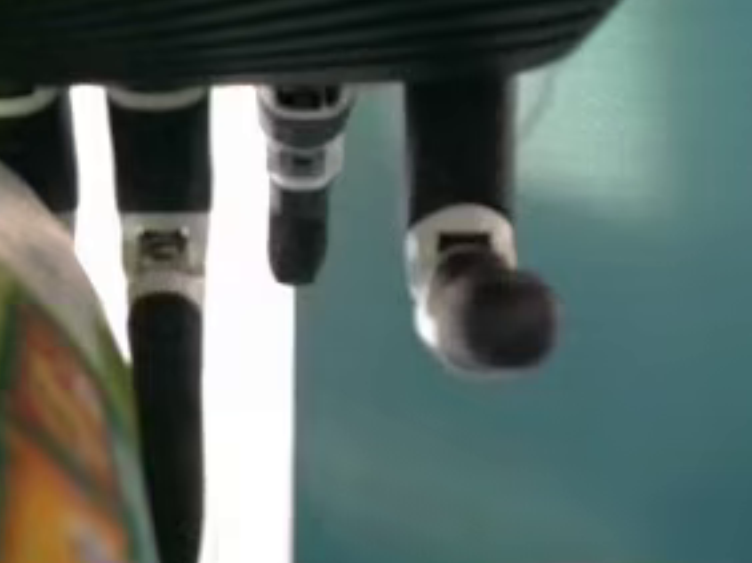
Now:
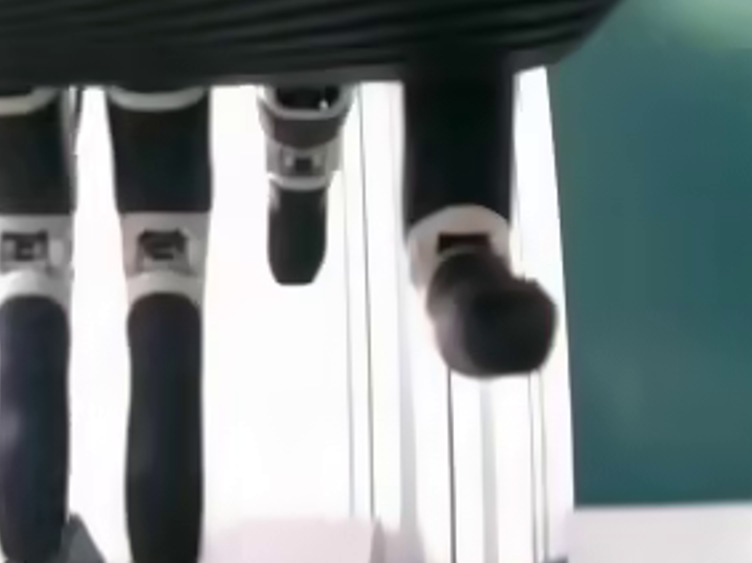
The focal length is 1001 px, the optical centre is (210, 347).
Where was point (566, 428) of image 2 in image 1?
[290, 505]
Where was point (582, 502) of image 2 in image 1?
out of view
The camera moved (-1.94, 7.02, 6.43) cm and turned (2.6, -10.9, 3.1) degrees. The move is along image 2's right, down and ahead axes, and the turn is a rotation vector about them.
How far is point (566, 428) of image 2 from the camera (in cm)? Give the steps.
Match in image 1: (290, 505)
Lens distortion: too large to triangulate
Estimated depth ≈ 48.0 cm
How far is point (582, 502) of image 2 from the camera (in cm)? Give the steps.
Match in image 1: out of view, so can't triangulate
Estimated depth ≈ 47.1 cm
